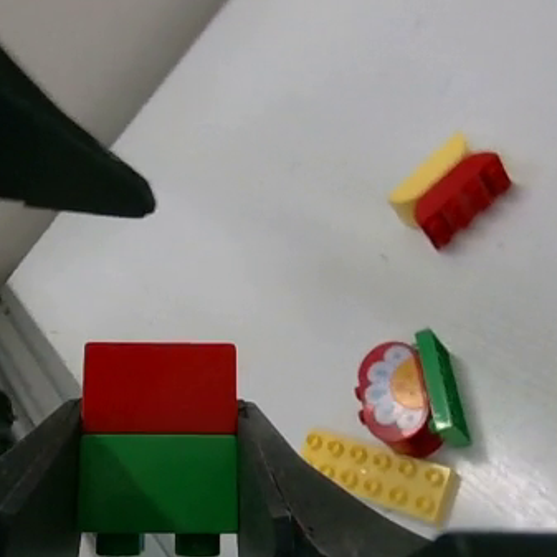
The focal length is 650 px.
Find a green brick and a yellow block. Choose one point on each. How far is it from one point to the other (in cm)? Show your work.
Green brick: pixel (144, 483), depth ~ 12.6 cm
Yellow block: pixel (453, 152), depth ~ 42.0 cm
Offset in the image plane ~ 23.3 cm
Depth offset = 42.0 - 12.6 = 29.4 cm
Distance = sqrt(offset in the image plane**2 + depth offset**2) = sqrt(23.3**2 + 29.4**2) = 37.5 cm
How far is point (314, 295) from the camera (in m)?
0.479
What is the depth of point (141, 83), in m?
0.820
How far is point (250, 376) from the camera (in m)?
0.484
